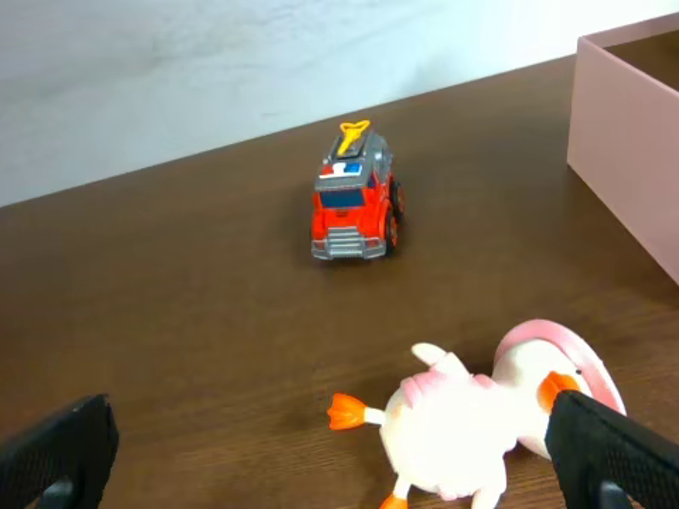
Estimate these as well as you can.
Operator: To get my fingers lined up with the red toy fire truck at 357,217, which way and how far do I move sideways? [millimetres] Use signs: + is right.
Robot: 16
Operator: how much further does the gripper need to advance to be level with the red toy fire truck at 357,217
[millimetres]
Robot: 234
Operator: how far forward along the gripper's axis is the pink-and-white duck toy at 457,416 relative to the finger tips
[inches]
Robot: 2.8
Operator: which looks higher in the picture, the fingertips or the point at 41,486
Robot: the fingertips
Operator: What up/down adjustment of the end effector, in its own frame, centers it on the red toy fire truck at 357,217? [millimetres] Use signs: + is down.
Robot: 47
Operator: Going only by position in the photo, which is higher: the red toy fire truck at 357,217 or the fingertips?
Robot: the red toy fire truck at 357,217
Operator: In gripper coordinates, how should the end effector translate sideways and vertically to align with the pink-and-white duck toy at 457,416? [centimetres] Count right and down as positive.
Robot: [5.2, 7.3]
